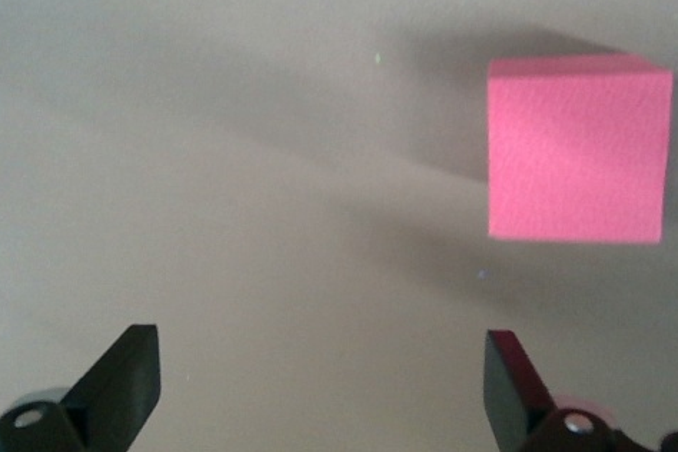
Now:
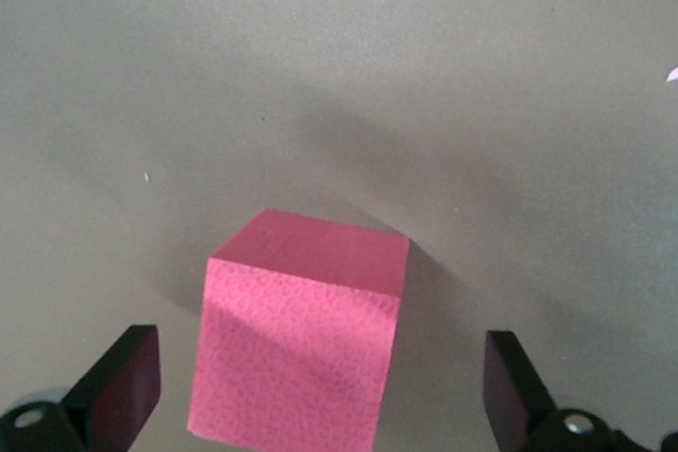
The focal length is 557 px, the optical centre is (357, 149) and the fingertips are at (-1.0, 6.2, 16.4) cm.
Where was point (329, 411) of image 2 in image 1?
[617, 191]
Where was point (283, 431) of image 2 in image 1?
[577, 217]
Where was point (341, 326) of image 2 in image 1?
[619, 112]
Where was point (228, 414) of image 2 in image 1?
[524, 213]
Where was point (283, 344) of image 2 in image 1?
[566, 142]
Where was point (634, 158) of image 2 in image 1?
out of view
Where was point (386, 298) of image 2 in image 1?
[659, 77]
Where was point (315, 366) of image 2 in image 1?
[598, 155]
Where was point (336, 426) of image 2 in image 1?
[625, 203]
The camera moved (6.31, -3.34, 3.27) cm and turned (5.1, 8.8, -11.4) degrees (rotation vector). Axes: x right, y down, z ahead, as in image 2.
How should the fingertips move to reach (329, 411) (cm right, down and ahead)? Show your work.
Match in image 1: (617, 191)
Lens distortion: small
With the camera's turn undone = (617, 191) rotated by (-5.1, -8.8, 11.4) degrees = (505, 278)
Disparity in x = 505 − 329 = 176 px
Pixels from centre = 505 − 357 = 148 px
Depth = (focal length × move right − pixels from centre × move ahead) ÷ disparity = (557 × 6.31 − 148 × 3.27) ÷ 176 = (3514.67 − 483.96) ÷ 176 = 3030.71 ÷ 176 = 17.2 cm
Right of the camera = (x − centre x) × depth ÷ focal length = (329 − 357) × 17.2 ÷ 557 = -0.9 cm
Down from the camera = (y − centre y) × depth ÷ focal length = (411 − 149) × 17.2 ÷ 557 = 8.1 cm
From the fingertips = (right, down, depth) − fingertips = (-0.9, 8.1, 17.2) − (-1.0, 6.2, 16.4) = (0.1, 1.9, 0.8) cm
Between the fingers? no
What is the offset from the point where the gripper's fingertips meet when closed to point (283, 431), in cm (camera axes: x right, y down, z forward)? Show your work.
Match in image 1: (577, 217)
Lens distortion: small
With the camera's turn undone = (577, 217) rotated by (-5.1, -8.8, 11.4) degrees = (465, 297)
Disparity in x = 465 − 283 = 182 px
Pixels from centre = 465 − 357 = 108 px
Depth = (focal length × move right − pixels from centre × move ahead) ÷ disparity = (557 × 6.31 − 108 × 3.27) ÷ 182 = (3514.67 − 353.16) ÷ 182 = 3161.51 ÷ 182 = 17.4 cm
Right of the camera = (x − centre x) × depth ÷ focal length = (283 − 357) × 17.4 ÷ 557 = -2.3 cm
Down from the camera = (y − centre y) × depth ÷ focal length = (431 − 149) × 17.4 ÷ 557 = 8.8 cm
From the fingertips = (right, down, depth) − fingertips = (-2.3, 8.8, 17.4) − (-1.0, 6.2, 16.4) = (-1.3, 2.6, 1.0) cm
Between the fingers? no
